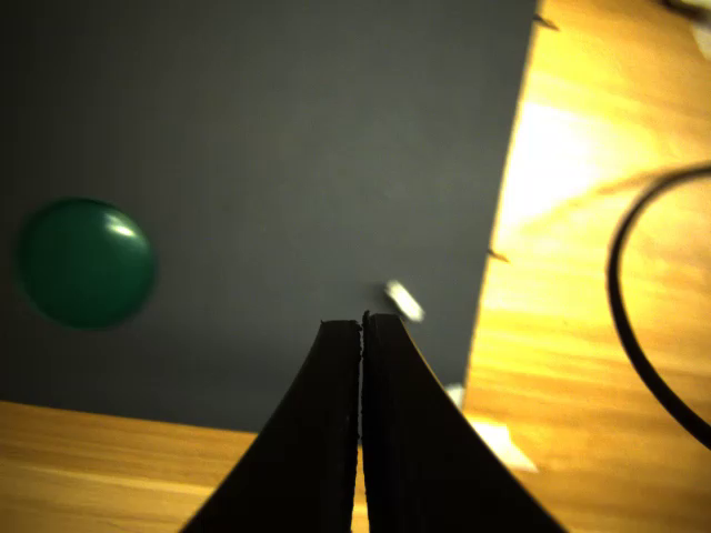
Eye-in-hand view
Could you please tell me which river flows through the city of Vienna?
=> The Danube
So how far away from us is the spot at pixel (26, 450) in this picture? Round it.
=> 35cm
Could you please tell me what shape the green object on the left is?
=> The green object is round.
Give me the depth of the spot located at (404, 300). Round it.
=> 36cm
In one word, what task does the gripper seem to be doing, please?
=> Grasping
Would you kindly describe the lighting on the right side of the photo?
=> Bright, with overexposed glare
